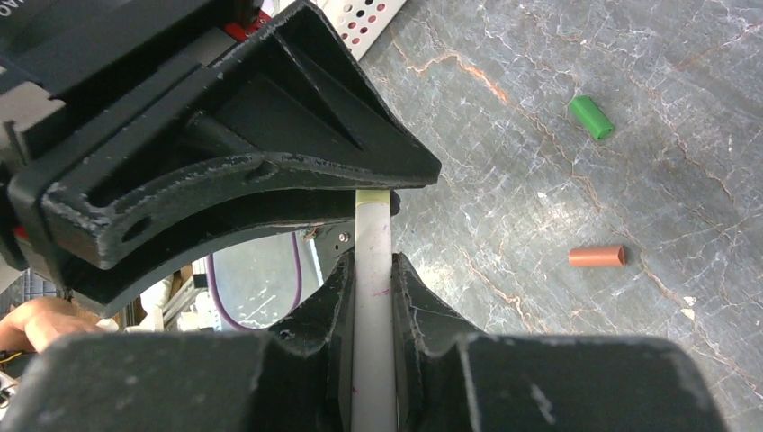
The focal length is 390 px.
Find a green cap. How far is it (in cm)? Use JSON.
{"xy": [584, 108], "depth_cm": 25.1}
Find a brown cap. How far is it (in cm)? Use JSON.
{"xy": [589, 256], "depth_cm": 24.5}
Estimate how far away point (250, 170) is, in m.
0.104
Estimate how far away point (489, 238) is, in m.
0.311
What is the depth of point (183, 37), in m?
0.106
